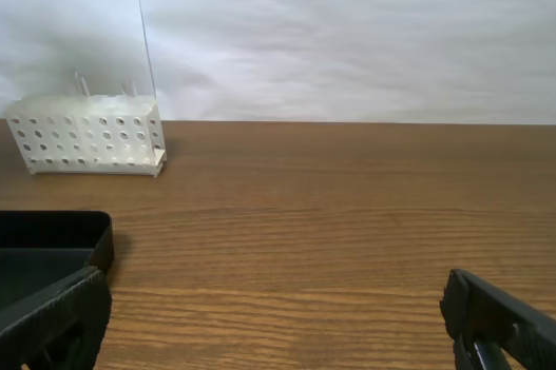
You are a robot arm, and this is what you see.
[request] Are my fingertips within 86 centimetres of the white perforated rack at pixel (80,133)?
[A] No
[B] Yes
[reply] B
